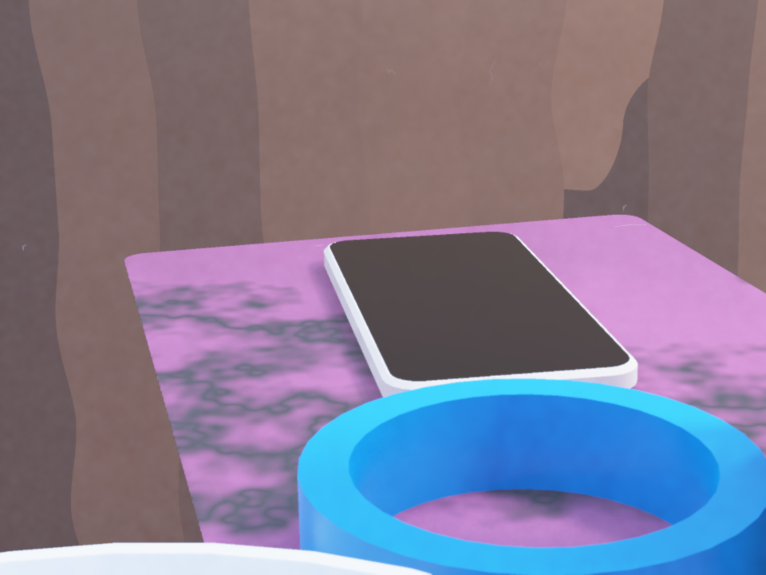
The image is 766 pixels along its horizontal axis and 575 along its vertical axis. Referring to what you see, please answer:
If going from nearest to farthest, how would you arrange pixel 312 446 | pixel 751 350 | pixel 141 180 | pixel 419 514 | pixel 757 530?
pixel 757 530 → pixel 312 446 → pixel 419 514 → pixel 751 350 → pixel 141 180

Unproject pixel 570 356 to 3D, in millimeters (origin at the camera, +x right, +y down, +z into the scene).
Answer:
(52, 19, 409)

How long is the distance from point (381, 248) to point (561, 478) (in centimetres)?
18.7

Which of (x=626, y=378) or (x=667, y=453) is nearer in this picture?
(x=667, y=453)

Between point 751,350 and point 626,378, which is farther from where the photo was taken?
point 751,350

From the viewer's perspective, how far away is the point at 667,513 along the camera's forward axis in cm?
32.8

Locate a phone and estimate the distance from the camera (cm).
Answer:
(467, 313), 44.7 cm

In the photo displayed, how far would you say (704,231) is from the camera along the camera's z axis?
711 mm

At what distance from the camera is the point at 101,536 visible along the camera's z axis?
0.697 m

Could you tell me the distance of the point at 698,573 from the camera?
266mm

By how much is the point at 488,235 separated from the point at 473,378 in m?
0.145

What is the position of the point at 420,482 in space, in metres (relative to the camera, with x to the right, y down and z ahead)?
(0.009, 0.045, 0.338)

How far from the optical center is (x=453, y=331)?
1.413 feet

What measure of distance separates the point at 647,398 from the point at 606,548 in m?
0.075

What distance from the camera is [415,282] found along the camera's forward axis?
478mm

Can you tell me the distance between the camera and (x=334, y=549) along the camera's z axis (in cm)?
27.9

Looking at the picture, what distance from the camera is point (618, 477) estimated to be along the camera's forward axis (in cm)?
33.7

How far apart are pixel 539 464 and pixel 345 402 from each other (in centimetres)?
7.4
